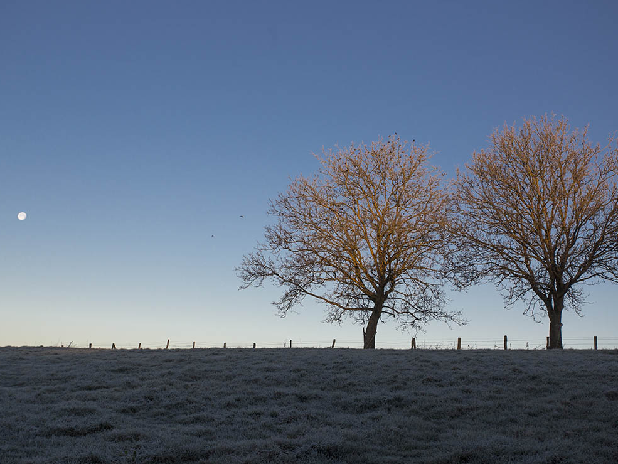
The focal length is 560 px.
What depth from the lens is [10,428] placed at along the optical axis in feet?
45.0

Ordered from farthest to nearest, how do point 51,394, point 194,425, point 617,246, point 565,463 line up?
1. point 617,246
2. point 51,394
3. point 194,425
4. point 565,463

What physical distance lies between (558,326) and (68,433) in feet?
87.5

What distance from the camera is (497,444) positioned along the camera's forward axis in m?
11.6

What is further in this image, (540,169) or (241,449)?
(540,169)

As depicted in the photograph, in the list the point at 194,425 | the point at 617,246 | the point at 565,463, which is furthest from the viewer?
the point at 617,246

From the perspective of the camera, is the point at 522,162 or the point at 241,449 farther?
the point at 522,162

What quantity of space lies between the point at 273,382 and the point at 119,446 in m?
7.01

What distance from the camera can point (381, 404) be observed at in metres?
15.5

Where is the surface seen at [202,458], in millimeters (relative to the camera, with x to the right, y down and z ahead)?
(-2176, 4629, 11470)

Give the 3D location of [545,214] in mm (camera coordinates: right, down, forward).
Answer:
(13329, -995, 32014)

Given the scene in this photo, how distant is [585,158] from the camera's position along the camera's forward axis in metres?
32.3

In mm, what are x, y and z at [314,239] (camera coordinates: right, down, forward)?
(320, 439, 32815)

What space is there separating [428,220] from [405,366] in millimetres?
14176

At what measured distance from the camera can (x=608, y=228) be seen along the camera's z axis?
30.1m

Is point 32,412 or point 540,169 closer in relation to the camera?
point 32,412

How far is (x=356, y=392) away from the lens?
55.4ft

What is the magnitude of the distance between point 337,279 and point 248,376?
547 inches

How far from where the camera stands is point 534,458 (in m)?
10.6

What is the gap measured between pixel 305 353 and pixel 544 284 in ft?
49.1

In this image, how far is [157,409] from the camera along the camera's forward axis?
1572 cm

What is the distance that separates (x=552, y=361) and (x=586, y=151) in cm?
1623

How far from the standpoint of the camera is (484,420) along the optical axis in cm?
1379
